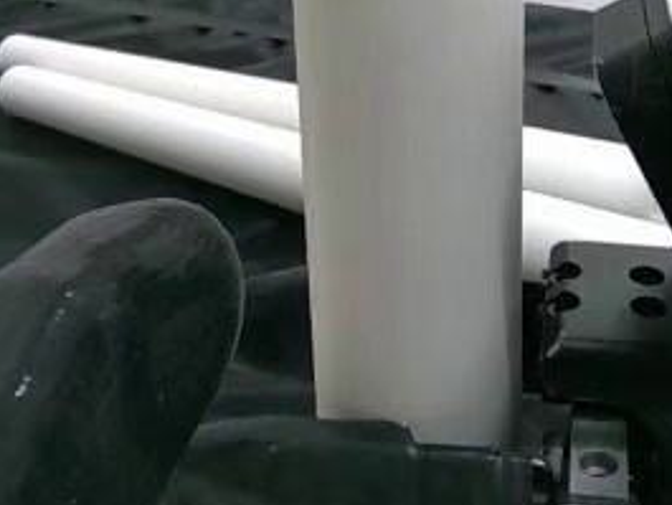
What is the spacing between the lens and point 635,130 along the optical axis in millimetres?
158

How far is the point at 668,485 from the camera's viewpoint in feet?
0.564

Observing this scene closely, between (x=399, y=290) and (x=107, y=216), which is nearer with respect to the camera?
(x=107, y=216)

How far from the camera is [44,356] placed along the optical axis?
70 millimetres

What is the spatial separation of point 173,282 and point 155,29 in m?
0.522

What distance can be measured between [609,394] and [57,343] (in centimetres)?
12.2

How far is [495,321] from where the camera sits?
0.185 metres

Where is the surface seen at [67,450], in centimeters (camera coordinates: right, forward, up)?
(-1.7, 6.9, -1.2)

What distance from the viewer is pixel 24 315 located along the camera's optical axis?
74 mm

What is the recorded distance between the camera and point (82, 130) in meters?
0.465

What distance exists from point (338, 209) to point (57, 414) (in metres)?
0.115

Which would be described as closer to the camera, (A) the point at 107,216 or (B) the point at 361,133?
(A) the point at 107,216

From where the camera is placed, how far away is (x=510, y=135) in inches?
7.00

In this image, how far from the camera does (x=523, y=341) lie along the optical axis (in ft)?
0.644

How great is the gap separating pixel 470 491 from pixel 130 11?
510mm

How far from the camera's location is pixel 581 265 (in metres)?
0.192

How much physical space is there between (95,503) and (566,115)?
391 mm

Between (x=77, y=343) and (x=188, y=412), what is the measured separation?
2.1 centimetres

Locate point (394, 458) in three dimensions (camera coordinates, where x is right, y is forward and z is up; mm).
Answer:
(10, 177, -34)

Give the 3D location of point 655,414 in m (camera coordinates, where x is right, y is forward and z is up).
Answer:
(0.054, 0.171, -0.027)
